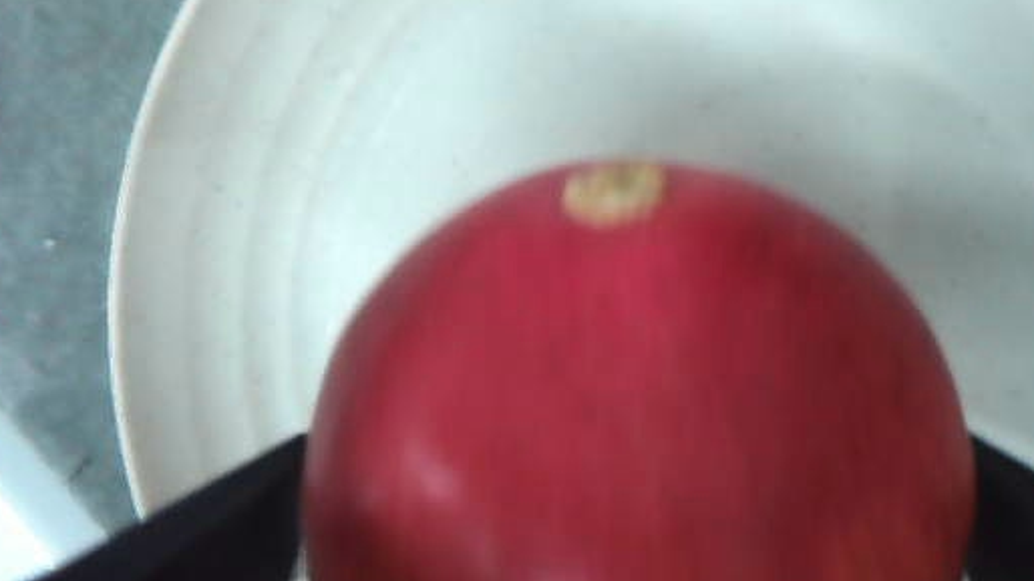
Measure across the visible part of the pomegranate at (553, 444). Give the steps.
True size ≈ 6.8 cm
Opposite edges: (310, 444), (968, 444)
Size in pixels = 968 − 310 = 658 px
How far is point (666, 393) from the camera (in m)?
0.082
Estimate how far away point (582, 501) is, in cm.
7.9
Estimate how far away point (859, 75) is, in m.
0.134
